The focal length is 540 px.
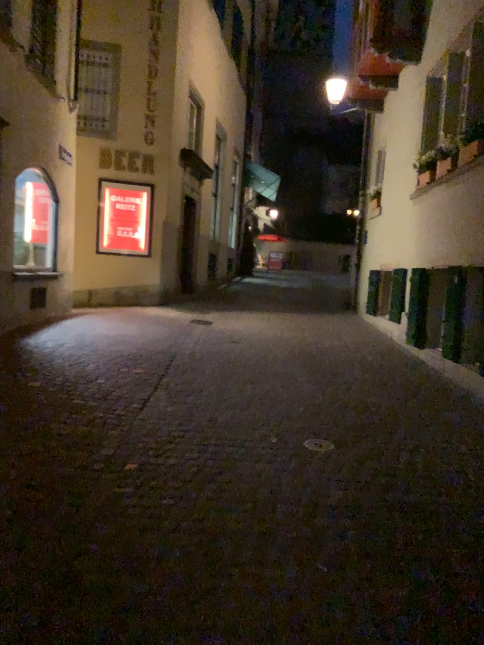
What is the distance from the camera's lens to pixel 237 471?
3.18 meters

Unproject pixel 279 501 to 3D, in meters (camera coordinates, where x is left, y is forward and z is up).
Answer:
(-0.20, 2.84, -0.98)

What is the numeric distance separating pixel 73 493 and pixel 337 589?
1439mm

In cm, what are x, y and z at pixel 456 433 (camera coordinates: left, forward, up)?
(-162, 406, -89)

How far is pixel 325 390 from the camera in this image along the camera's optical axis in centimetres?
495

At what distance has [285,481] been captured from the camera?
3076 millimetres

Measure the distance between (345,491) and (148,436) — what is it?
4.64ft

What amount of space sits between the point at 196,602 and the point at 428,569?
99 centimetres

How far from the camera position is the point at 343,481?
10.2 feet

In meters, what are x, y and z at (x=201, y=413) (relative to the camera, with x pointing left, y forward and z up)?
(0.31, 4.21, -0.76)

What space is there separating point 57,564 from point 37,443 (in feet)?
4.11

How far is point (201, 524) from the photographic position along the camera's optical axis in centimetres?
257

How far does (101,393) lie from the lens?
4.54 metres

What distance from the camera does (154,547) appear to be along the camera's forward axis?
2.35 metres

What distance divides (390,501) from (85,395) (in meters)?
2.66

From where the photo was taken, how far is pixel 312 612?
1.95 m

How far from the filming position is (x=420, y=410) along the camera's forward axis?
15.0ft
